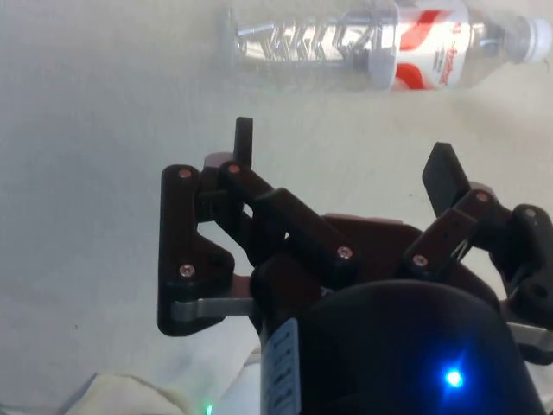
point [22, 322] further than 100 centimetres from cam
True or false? False.
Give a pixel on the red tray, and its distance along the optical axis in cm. Not in the image.
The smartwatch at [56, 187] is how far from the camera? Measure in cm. Can't see any smartwatch.
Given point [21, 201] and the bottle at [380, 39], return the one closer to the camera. bottle at [380, 39]
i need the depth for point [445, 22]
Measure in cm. 34.5
